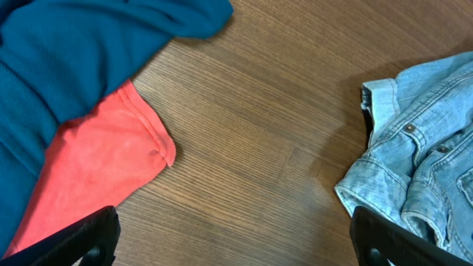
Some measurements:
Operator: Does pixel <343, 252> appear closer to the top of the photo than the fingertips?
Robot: No.
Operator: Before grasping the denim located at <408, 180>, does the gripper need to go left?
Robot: No.
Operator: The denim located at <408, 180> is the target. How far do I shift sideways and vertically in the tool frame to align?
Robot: 6.6 inches to the right; 2.8 inches down.
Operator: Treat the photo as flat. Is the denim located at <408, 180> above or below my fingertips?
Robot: Above.
